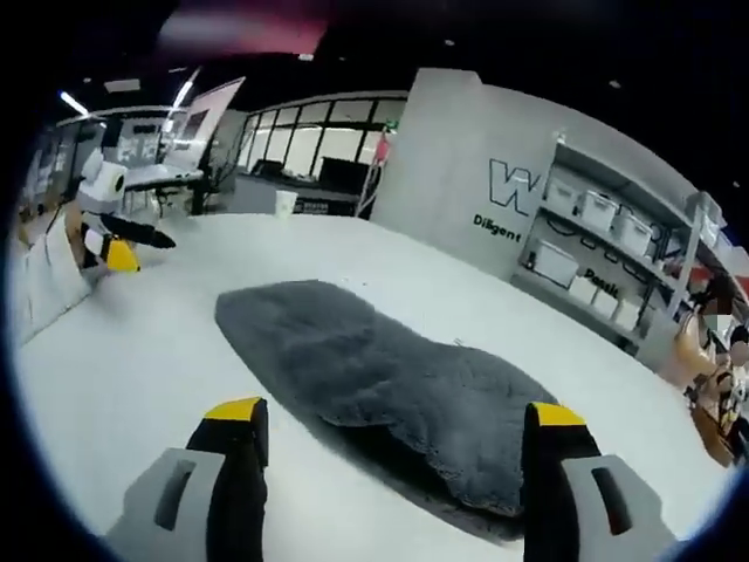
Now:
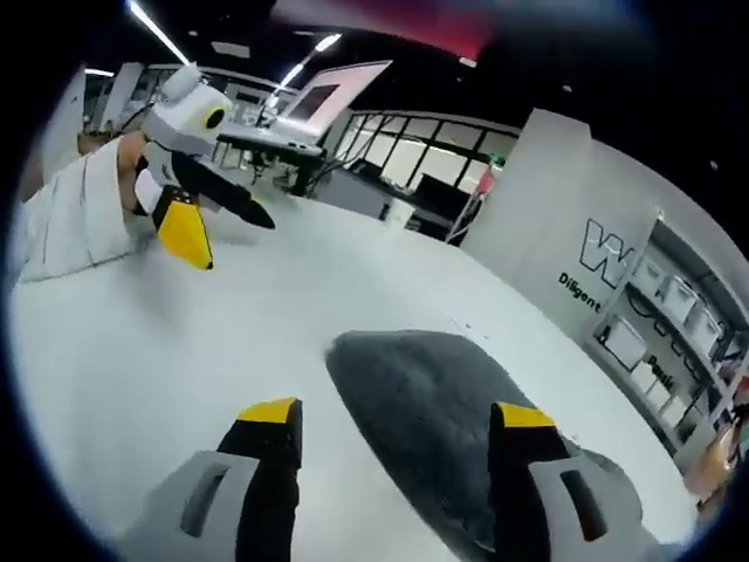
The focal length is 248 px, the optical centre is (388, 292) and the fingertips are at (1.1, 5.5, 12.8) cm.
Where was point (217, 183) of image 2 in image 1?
[130, 226]
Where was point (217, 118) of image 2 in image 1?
[120, 182]
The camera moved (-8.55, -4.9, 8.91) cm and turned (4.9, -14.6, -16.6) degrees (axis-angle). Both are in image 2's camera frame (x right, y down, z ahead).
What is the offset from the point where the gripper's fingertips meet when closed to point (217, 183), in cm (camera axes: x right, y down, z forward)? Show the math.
In image 1: (130, 226)
Lens distortion: too large to triangulate
Depth ≈ 19.6 cm
Right of the camera ≈ -18.0 cm
Down from the camera ≈ -11.5 cm
Offset = (right, down, depth) − fingertips = (-18.0, -11.5, 19.6) − (1.1, 5.5, 12.8) = (-19.1, -17.0, 6.8) cm
Between the fingers? no
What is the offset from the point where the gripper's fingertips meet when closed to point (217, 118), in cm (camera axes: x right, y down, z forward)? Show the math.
In image 1: (120, 182)
Lens distortion: too large to triangulate
Depth ≈ 13.5 cm
Right of the camera ≈ -14.8 cm
Down from the camera ≈ -15.0 cm
Offset = (right, down, depth) − fingertips = (-14.8, -15.0, 13.5) − (1.1, 5.5, 12.8) = (-15.9, -20.5, 0.7) cm
Between the fingers? no
